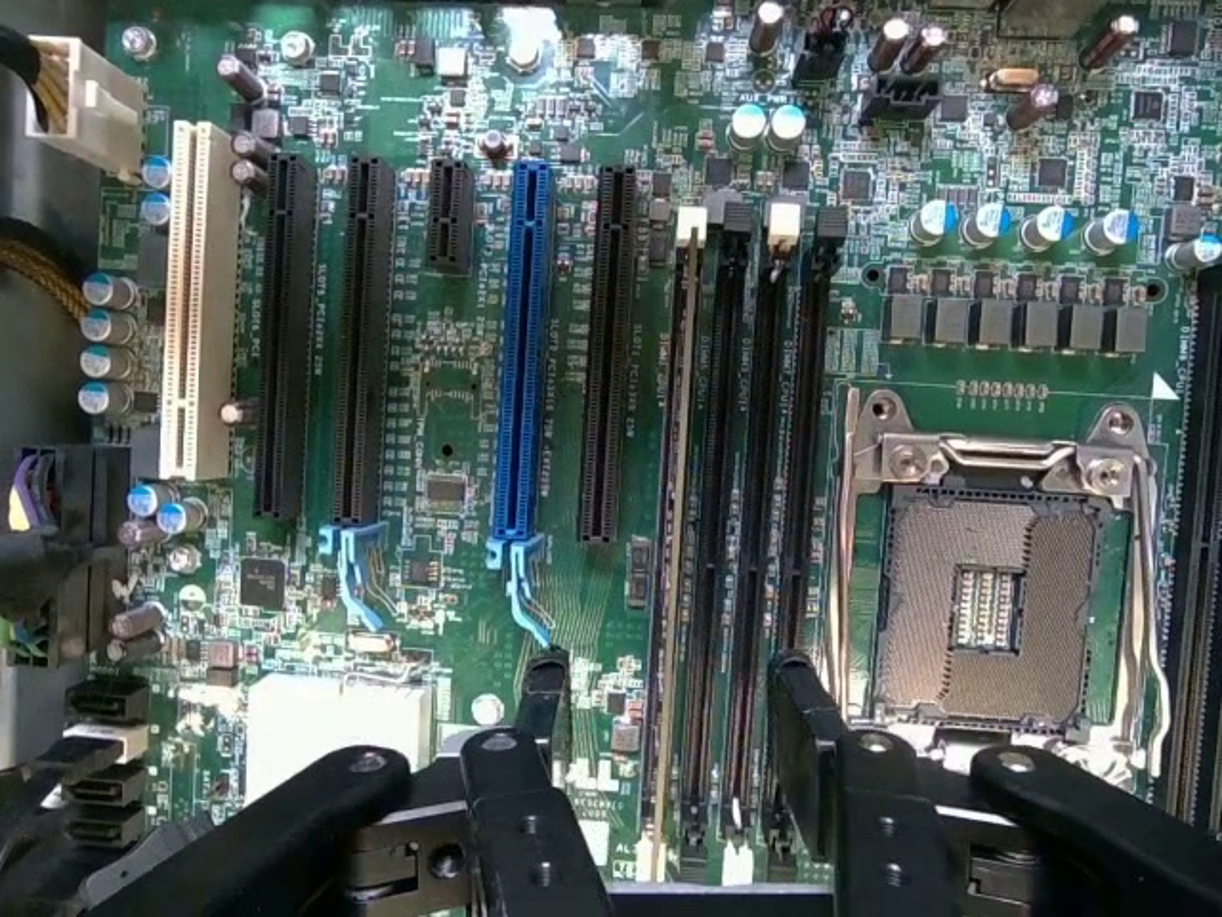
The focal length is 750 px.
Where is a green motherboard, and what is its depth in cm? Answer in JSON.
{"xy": [1028, 363], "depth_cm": 18.0}
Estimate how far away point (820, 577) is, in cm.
18.4
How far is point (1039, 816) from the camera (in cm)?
9.3
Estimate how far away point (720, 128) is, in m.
0.18
